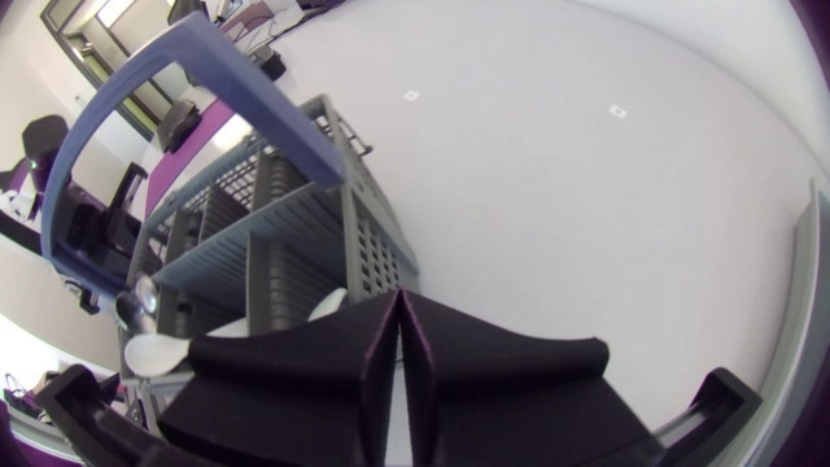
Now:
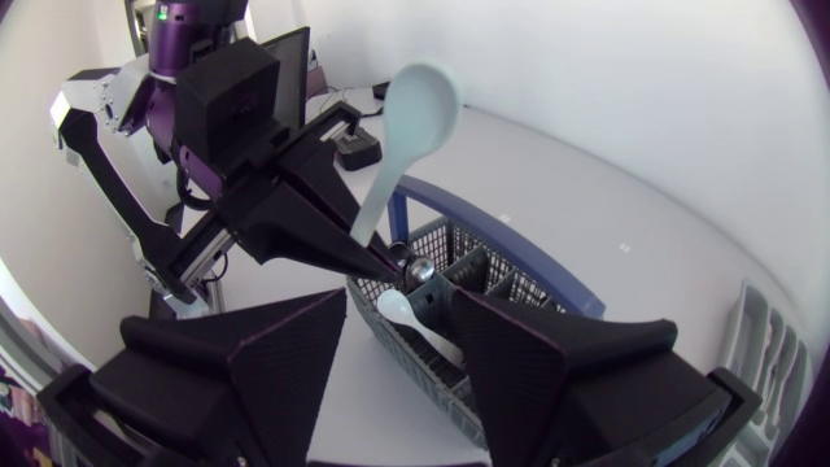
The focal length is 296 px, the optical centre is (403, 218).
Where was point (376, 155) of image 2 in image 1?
[274, 68]
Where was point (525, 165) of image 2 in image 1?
[455, 21]
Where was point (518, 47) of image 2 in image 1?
out of view
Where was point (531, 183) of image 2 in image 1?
[459, 41]
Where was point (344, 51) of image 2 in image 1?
out of view
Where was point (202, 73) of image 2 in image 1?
moved
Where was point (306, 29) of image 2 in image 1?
out of view
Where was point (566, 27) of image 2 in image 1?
out of view
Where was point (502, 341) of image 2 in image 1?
on the gripper
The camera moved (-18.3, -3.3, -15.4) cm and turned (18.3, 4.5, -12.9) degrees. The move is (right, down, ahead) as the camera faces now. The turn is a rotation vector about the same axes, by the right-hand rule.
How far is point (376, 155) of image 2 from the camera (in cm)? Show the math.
Match in image 1: (274, 68)
Lens distortion: too large to triangulate
Estimated depth ≈ 72.0 cm
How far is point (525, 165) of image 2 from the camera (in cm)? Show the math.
Match in image 1: (455, 21)
Lens distortion: too large to triangulate
Estimated depth ≈ 64.3 cm
